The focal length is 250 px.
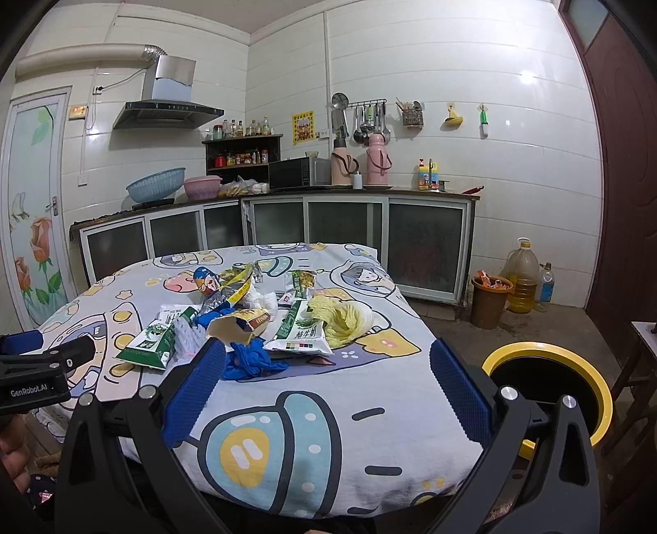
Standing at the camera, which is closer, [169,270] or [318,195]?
[169,270]

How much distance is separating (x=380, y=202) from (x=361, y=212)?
0.145 m

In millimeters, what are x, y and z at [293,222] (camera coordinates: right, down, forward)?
(-263, -331, 1849)

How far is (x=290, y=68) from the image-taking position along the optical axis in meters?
2.065

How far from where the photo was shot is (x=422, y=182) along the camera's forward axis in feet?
5.705

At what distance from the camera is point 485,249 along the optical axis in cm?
167.3

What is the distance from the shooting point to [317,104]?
6.746 ft

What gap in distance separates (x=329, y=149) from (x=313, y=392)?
2.241 metres

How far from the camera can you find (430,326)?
4.508 ft

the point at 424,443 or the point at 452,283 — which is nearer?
the point at 424,443

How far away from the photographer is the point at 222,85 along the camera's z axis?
84.13 inches

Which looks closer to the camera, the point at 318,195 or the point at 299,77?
the point at 318,195

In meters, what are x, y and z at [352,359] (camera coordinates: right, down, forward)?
(0.030, 0.118, 0.307)

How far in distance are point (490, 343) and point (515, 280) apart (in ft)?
1.974

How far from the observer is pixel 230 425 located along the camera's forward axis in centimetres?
19.2

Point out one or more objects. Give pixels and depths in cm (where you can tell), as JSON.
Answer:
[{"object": "crumpled blue glove", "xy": [251, 360], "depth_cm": 26.0}, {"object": "open yellow cardboard carton", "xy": [238, 325], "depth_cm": 26.9}, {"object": "yellow mesh wad", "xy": [345, 321]}, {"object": "yellow-rimmed black bin", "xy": [550, 386]}]

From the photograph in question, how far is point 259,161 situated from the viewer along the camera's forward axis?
2494mm

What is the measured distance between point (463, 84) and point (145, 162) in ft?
9.155
